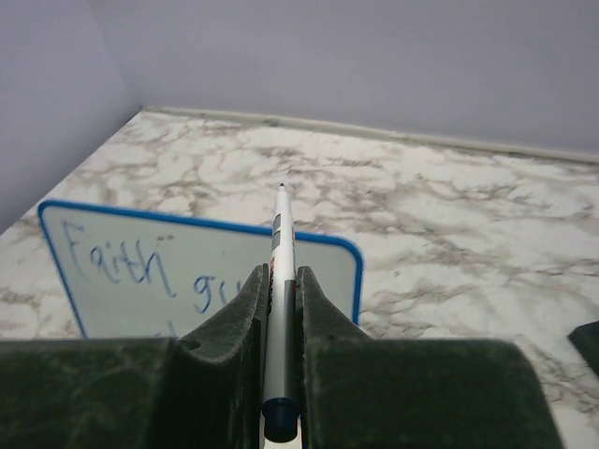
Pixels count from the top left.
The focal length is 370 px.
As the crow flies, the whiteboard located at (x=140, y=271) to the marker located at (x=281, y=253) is 0.227 meters.
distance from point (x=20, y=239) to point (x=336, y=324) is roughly 0.701 meters
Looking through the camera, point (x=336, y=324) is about 0.091 meters away.
